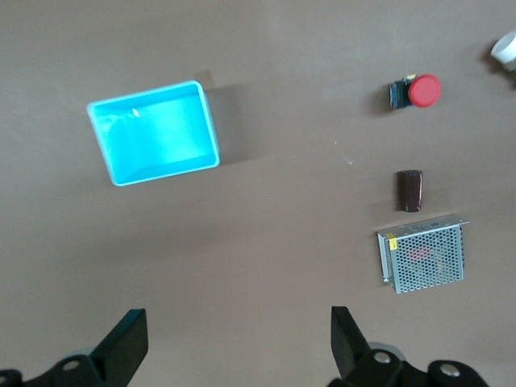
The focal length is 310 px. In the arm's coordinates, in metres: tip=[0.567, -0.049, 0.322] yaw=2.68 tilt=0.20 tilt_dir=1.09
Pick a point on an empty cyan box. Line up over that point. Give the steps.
Empty cyan box: pixel (152, 134)
Where the gripper would land: (254, 176)
Error right in the picture ≈ -0.151 m
Error up in the picture ≈ 0.069 m
Picture right, in the arm's axes = (cos(yaw), sin(yaw)) = (cos(2.68), sin(2.68)) = (-0.895, 0.445)
Picture up, in the arm's axes = (-sin(yaw), cos(yaw)) = (-0.445, -0.895)
Move = error right · picture right + error up · picture up = -0.151 · (-0.895, 0.445) + 0.069 · (-0.445, -0.895) = (0.104, -0.129) m
Goal = tip + move = (0.567, -0.049) + (0.104, -0.129) = (0.671, -0.178) m
Distance to move = √(0.104² + (-0.129)²) = 0.166 m
Lined up before the move (within 0.02 m)? 0.166 ≥ 0.02, so no
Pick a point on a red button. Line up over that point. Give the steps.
Red button: pixel (422, 92)
Where the gripper would land: (254, 176)
Error right in the picture ≈ 0.214 m
Error up in the picture ≈ 0.119 m
Picture right, in the arm's axes = (cos(yaw), sin(yaw)) = (cos(2.68), sin(2.68)) = (-0.895, 0.445)
Picture up, in the arm's axes = (-sin(yaw), cos(yaw)) = (-0.445, -0.895)
Move = error right · picture right + error up · picture up = 0.214 · (-0.895, 0.445) + 0.119 · (-0.445, -0.895) = (-0.244, -0.011) m
Goal = tip + move = (0.567, -0.049) + (-0.244, -0.011) = (0.323, -0.060) m
Distance to move = √((-0.244)² + (-0.011)²) = 0.244 m
Lined up before the move (within 0.02 m)? 0.244 ≥ 0.02, so no
